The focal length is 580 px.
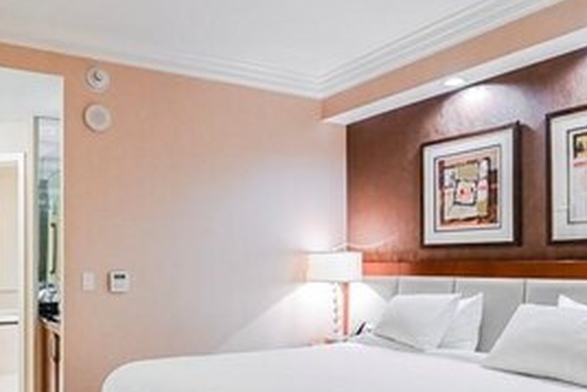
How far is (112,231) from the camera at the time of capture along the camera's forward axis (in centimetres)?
369

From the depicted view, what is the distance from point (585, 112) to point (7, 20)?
326 cm

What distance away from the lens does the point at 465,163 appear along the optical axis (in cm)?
393

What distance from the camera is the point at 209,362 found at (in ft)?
9.32

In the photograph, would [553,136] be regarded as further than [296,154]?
No

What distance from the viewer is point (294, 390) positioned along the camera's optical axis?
7.56ft

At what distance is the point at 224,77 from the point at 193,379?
2.47 m

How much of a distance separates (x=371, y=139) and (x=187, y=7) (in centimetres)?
189

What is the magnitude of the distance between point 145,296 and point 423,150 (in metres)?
2.17

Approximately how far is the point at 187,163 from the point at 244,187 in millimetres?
483

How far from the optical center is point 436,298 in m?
3.62

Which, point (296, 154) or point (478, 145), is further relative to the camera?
point (296, 154)

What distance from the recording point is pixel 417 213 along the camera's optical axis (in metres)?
4.24

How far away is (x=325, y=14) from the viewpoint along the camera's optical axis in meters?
3.55

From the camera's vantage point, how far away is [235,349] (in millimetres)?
4125

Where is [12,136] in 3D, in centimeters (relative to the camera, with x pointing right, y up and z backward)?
(-233, 47, -468)

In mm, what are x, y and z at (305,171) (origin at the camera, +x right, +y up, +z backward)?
(72, 166, -4664)

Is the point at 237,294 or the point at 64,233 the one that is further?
the point at 237,294

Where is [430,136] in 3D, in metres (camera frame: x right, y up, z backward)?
(0.92, 0.38, -4.22)

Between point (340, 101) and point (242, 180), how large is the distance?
0.99 m

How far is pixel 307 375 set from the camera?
8.62 ft
